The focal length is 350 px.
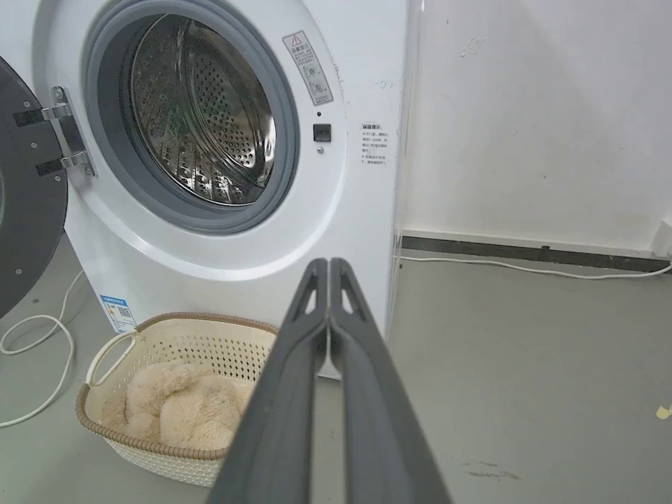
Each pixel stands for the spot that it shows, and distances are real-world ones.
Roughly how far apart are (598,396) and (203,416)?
2.328 feet

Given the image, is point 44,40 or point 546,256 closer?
point 44,40

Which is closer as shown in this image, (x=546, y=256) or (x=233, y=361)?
(x=233, y=361)

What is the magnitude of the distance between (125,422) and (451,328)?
674 millimetres

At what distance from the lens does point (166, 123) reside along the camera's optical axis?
65.6 centimetres

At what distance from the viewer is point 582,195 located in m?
0.88

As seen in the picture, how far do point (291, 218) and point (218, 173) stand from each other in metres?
0.38

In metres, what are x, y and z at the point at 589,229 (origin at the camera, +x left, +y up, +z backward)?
(-0.667, 0.060, -0.916)

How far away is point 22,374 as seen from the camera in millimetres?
688

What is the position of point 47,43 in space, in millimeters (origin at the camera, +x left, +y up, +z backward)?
(419, 303, -487)

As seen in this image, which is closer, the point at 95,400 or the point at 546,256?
the point at 95,400

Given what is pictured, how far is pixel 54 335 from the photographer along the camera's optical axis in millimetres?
791

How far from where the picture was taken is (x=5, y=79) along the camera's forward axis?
0.45 metres

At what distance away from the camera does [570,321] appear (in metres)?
0.80

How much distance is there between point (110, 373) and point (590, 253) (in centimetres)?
115.4

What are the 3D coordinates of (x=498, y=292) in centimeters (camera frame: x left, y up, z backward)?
(-42.1, -10.4, -89.7)

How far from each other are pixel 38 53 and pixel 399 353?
2.656 ft

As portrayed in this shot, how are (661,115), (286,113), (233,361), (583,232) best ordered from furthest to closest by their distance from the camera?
1. (583,232)
2. (661,115)
3. (233,361)
4. (286,113)

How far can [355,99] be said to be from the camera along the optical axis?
401mm

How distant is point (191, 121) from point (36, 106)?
27.9cm

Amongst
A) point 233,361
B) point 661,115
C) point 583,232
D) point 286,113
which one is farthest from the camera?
point 583,232

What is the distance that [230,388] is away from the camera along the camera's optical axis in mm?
558

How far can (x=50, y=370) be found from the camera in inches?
27.50
